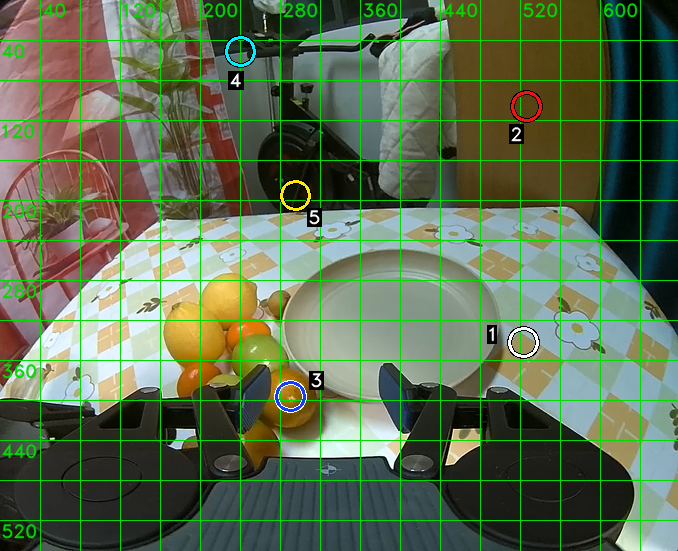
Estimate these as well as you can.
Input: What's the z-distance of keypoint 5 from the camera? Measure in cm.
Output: Around 139.2 cm.
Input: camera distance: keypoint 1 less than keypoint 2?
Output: Yes
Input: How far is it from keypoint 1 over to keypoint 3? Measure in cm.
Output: It's about 21.3 cm.
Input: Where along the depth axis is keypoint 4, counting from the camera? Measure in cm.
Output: It's about 120.4 cm away.
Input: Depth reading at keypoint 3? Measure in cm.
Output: About 21.3 cm from the camera.
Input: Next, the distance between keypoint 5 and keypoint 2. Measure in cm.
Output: My estimate is 110.7 cm.
